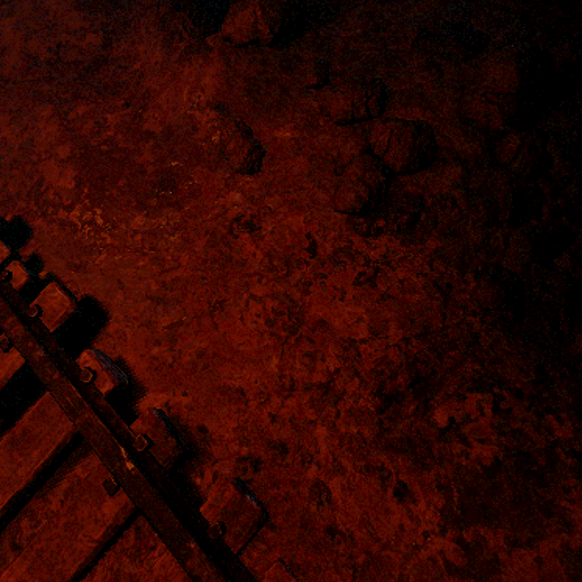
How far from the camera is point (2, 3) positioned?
3.48m

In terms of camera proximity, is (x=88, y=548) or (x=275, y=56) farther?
(x=275, y=56)

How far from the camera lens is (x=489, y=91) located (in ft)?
6.54

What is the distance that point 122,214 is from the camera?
261 cm

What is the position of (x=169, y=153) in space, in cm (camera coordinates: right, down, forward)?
(-67, -76, 267)

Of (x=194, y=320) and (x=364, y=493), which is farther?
(x=194, y=320)

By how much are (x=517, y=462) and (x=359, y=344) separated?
0.66 metres

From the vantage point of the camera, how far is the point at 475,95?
2027 mm

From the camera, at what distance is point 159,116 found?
2.74 m

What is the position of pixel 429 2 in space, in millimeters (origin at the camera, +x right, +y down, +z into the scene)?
(694, -1448, 2415)

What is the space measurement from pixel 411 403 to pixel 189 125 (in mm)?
1808

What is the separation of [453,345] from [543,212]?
68 cm

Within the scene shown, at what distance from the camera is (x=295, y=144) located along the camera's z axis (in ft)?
8.02

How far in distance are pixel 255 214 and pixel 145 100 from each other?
110 centimetres

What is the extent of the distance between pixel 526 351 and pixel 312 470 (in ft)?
2.96

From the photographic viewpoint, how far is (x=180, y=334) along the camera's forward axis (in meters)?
2.28

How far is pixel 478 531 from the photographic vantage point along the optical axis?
162 centimetres

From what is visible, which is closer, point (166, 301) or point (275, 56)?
point (166, 301)

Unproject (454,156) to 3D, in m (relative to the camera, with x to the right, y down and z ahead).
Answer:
(0.71, -0.59, 2.15)

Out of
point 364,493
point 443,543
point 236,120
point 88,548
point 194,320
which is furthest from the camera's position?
point 236,120

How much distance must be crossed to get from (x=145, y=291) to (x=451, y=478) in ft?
5.11

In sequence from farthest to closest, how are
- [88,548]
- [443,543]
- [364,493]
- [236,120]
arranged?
[236,120]
[88,548]
[364,493]
[443,543]

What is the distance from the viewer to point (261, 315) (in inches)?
86.5
